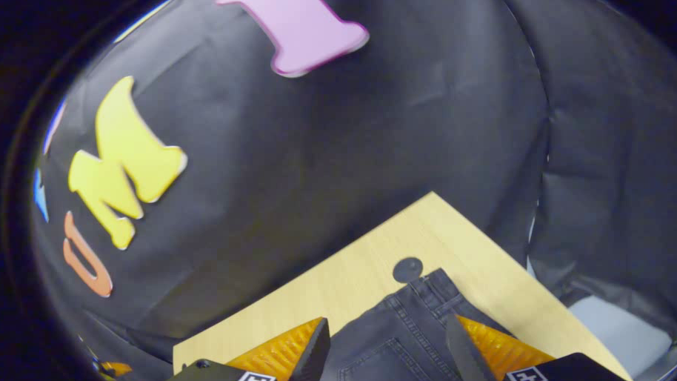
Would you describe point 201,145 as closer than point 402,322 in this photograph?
No

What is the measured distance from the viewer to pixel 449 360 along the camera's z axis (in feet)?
0.626

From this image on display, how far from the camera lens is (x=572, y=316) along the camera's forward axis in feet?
0.471

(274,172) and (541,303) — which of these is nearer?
(541,303)

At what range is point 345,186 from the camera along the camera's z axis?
0.469m

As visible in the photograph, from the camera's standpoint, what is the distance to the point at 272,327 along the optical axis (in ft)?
1.409

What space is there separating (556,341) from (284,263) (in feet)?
1.805

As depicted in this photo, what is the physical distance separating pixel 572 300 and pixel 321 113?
116.8 cm

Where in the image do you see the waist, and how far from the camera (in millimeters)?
(438, 288), 283 millimeters

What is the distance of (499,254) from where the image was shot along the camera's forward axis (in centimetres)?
30.0

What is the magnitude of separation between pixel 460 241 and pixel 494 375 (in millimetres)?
360

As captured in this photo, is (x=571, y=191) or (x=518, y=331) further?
(x=571, y=191)

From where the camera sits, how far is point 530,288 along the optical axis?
22.0 cm

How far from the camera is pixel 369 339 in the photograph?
11.13 inches

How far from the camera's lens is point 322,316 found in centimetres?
39.0

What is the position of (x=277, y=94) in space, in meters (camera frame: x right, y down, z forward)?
(-0.106, -0.179, 0.353)

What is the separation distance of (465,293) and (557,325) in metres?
0.155

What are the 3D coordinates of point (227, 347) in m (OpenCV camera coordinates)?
(-0.323, 0.432, 0.441)
